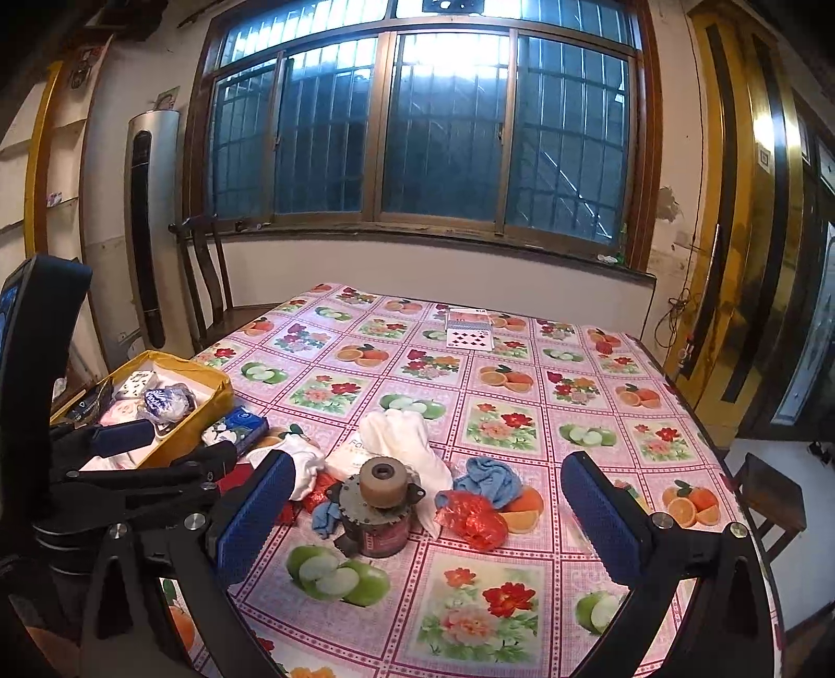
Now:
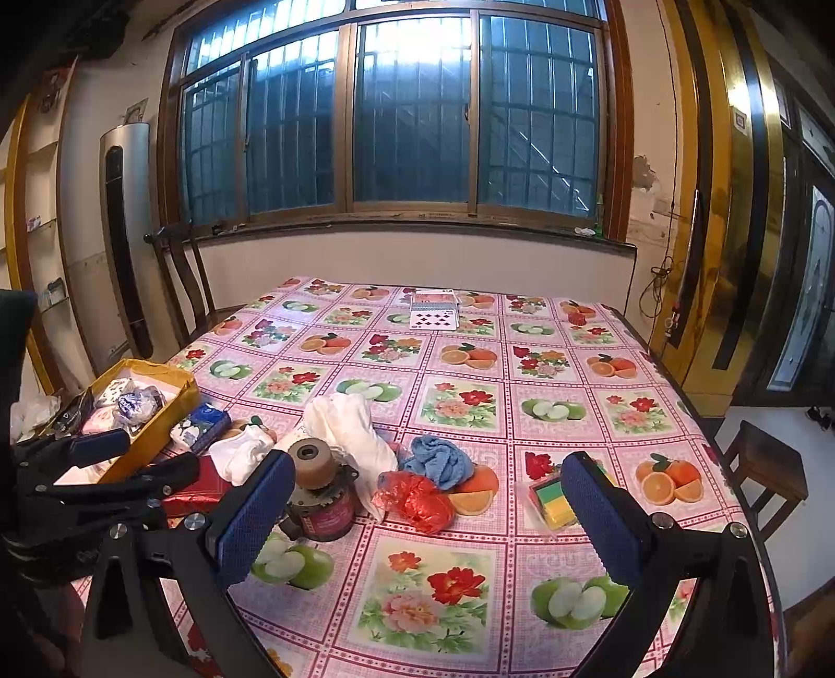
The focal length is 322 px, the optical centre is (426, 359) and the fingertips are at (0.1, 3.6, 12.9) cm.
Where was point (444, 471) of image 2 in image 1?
[499, 491]
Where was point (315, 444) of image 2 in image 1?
[391, 463]
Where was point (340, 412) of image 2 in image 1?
[396, 430]
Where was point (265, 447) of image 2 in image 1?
[317, 460]
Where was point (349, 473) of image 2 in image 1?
[415, 491]
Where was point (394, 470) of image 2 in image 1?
[451, 489]
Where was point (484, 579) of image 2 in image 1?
[534, 593]
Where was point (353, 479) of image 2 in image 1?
[419, 498]
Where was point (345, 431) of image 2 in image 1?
[405, 450]
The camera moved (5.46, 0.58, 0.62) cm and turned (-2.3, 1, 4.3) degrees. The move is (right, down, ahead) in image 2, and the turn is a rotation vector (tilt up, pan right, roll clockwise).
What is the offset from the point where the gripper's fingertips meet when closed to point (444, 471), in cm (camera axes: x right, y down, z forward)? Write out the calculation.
Same point in image 1: (499, 491)
Lens distortion: too large to triangulate
Depth ≈ 27.7 cm
Right of the camera ≈ 1.7 cm
Down from the camera ≈ 10.1 cm
From the fingertips = (right, down, depth) - fingertips = (1.7, 10.1, 27.7) - (0.1, 3.6, 12.9) = (1.6, 6.5, 14.8) cm
Is that point where the fingertips would close? no
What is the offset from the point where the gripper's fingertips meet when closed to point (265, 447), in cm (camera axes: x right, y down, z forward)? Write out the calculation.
Same point in image 1: (317, 460)
Lens distortion: too large to triangulate
Depth ≈ 26.7 cm
Right of the camera ≈ -15.1 cm
Down from the camera ≈ 8.3 cm
From the fingertips = (right, down, depth) - fingertips = (-15.1, 8.3, 26.7) - (0.1, 3.6, 12.9) = (-15.2, 4.7, 13.8) cm
Is that point where the fingertips would close? no
